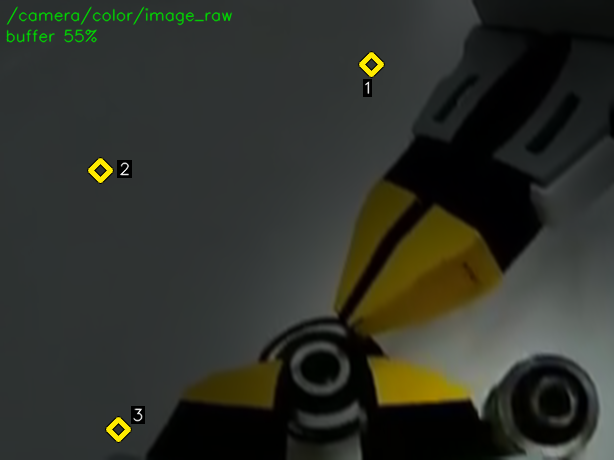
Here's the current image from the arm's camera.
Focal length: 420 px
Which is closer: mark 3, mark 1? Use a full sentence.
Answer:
Of mark 3 and mark 1, the camera is closer to mark 3.
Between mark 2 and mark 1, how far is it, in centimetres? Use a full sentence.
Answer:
Mark 1 and mark 2 sit about 22.1 cm from each other.
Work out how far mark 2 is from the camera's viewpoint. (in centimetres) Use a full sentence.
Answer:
The distance between the lens and mark 2 is 23.5 cm.
